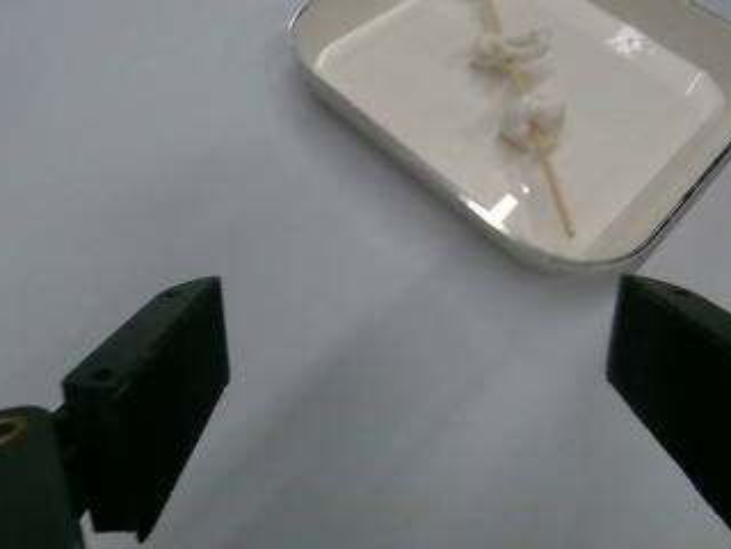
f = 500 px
Measured point to point, the skewer located at (556, 188) and the spot at pixel (291, 291) are 10.1 centimetres apart.
Measured point to point, the spot at pixel (615, 474) and the tray located at (430, 172) are 10.3 centimetres apart.
Measured point to point, the spot at pixel (713, 248) and the spot at pixel (588, 53) are 9.8 centimetres apart.
